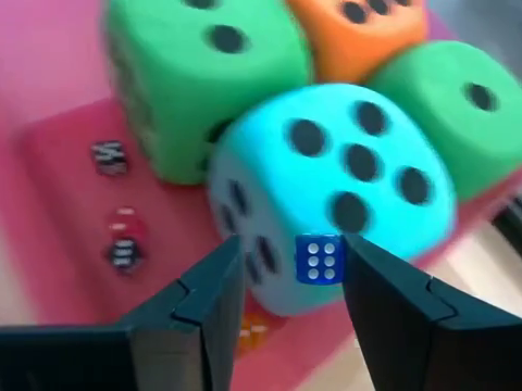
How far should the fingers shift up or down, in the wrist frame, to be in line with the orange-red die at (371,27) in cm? Up 7.1 cm.
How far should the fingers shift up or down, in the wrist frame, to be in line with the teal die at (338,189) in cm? Up 1.2 cm.
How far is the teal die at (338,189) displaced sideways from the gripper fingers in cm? Right 1.6 cm.
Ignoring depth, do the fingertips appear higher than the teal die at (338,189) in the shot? No.
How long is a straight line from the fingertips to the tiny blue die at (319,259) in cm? Approx. 0.8 cm.
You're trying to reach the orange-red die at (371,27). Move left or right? Right.
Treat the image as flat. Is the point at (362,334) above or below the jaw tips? Below.
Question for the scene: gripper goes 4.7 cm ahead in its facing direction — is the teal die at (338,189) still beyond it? No.
